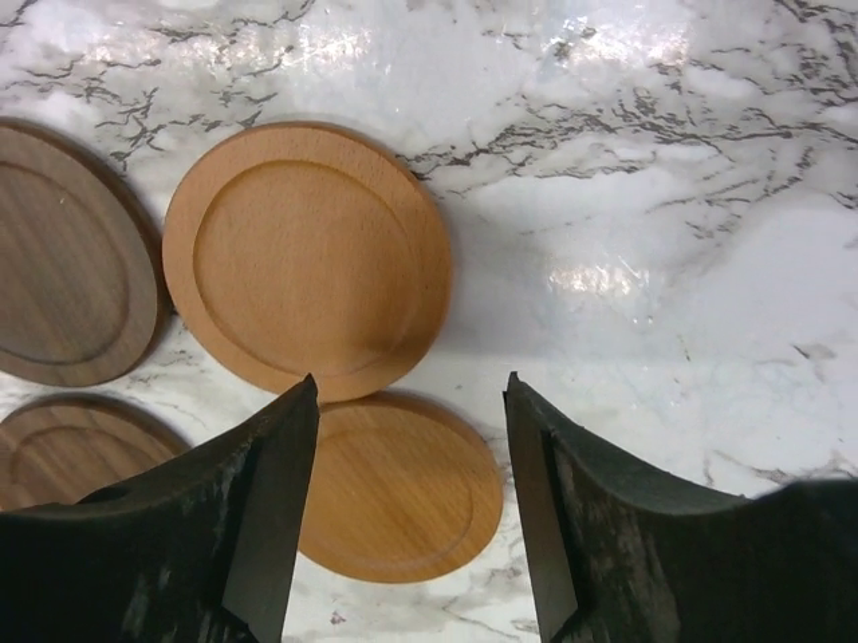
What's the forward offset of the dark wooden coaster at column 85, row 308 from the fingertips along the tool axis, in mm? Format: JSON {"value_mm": 34}
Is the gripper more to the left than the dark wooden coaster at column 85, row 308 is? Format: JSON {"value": false}
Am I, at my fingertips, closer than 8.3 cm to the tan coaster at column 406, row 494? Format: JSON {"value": true}
